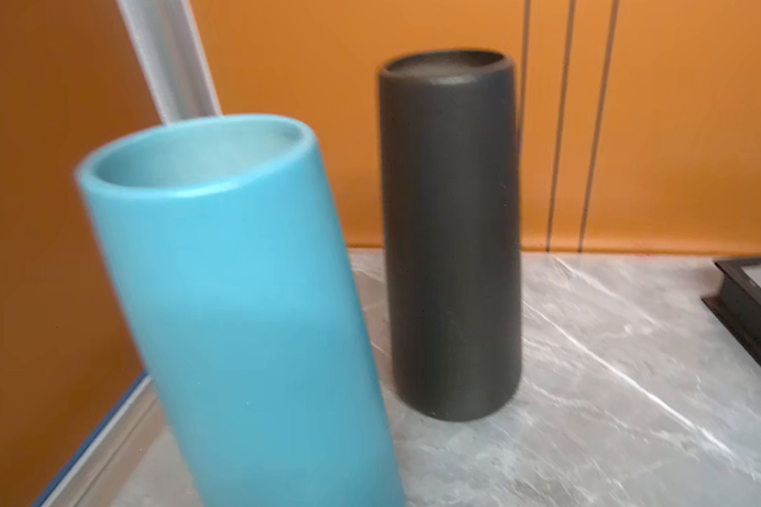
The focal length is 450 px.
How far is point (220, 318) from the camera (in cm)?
13.5
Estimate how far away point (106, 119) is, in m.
0.397
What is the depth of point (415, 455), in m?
0.303
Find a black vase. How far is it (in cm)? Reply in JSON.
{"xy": [447, 94], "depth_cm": 20.8}
